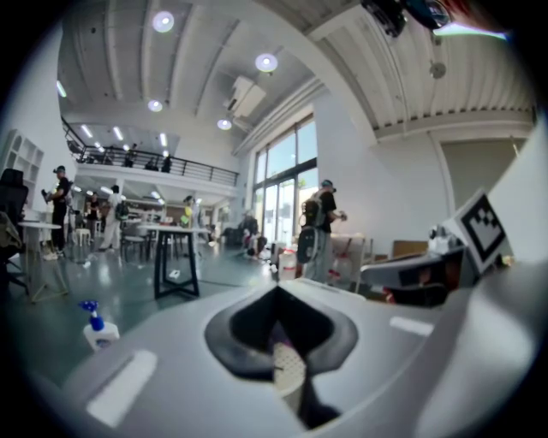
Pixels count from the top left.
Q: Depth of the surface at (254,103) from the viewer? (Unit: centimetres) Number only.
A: 346.1
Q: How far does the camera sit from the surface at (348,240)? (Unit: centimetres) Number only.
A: 171.0
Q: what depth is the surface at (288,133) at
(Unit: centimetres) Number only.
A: 404.3
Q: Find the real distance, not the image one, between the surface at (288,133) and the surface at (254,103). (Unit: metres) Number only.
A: 1.569
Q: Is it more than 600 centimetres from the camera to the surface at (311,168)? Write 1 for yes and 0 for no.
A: 0
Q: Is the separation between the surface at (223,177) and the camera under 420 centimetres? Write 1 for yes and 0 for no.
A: 0
